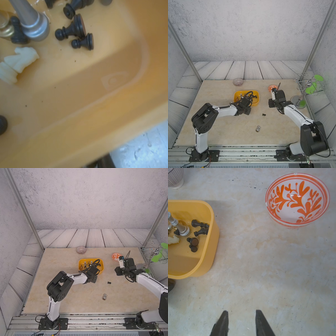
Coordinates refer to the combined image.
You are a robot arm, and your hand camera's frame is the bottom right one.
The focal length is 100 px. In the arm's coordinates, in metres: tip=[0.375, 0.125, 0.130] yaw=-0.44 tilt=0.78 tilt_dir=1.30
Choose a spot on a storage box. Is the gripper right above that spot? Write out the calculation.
Storage box: at (210, 254)
Spot straight below the gripper: (252, 299)
Gap right in the image: about -0.087 m
Gap up in the image: about 0.086 m
Image right, in the arm's axes = (cos(yaw), sin(yaw)) = (cos(-0.44), sin(-0.44)) = (0.905, -0.426)
Image up, in the arm's axes = (-sin(yaw), cos(yaw)) = (0.426, 0.905)
Move = gap right * image right + gap up * image up = -0.087 * (0.905, -0.426) + 0.086 * (0.426, 0.905) = (-0.042, 0.115) m
Goal = tip + move = (0.375, 0.125) + (-0.042, 0.115) = (0.333, 0.240) m
Distance to move = sqrt((-0.042)^2 + 0.115^2) = 0.122 m
Lined up (within 0.02 m)? 0.122 >= 0.02, so no
